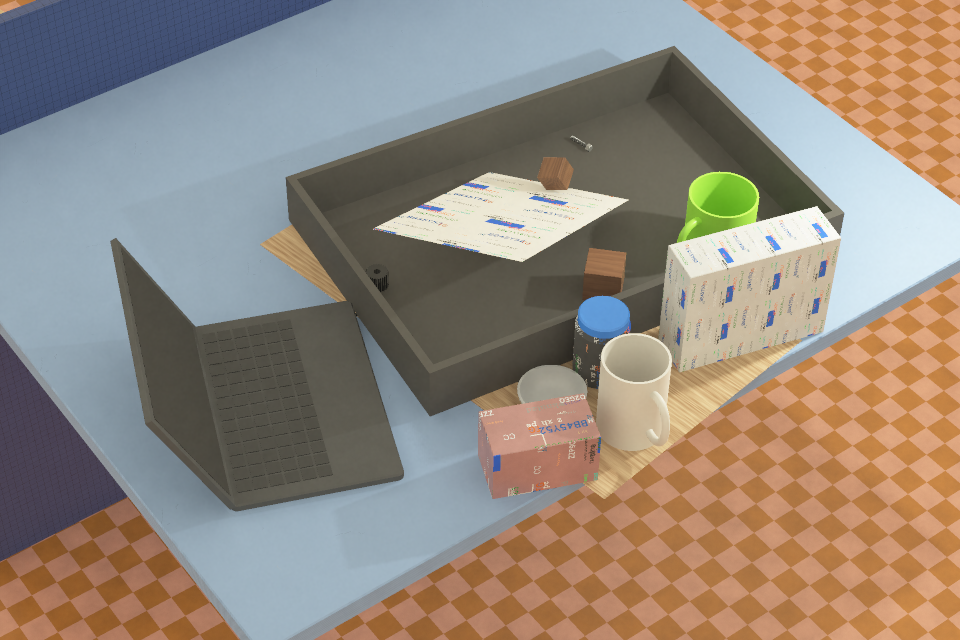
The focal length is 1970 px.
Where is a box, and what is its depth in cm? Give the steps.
Location: (748, 288)
Edge pixels: (661, 312), (835, 266)
Apparent size = √((835 - 661)² + (312 - 266)²) = 180 px
Physical size ≈ 21.7 cm
Depth = focal length · physical size / apparent size = 1970 · 21.7 / 180 = 237.5 cm
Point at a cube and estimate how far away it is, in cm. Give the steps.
Location: (603, 273)
Edge pixels: (584, 273), (623, 277)
Apparent size = √((623 - 584)² + (277 - 273)²) = 39 px
Physical size ≈ 4.9 cm
Depth = focal length · physical size / apparent size = 1970 · 4.9 / 39 = 247.5 cm
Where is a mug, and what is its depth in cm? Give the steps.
Location: (634, 392)
Edge pixels: (632, 450), (635, 333)
Apparent size = √((635 - 632)² + (450 - 333)²) = 117 px
Physical size ≈ 13.8 cm
Depth = focal length · physical size / apparent size = 1970 · 13.8 / 117 = 232.4 cm
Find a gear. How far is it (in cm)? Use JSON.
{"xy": [378, 276], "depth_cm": 249.8}
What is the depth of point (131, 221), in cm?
260.6
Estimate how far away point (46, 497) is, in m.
3.232
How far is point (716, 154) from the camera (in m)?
2.713
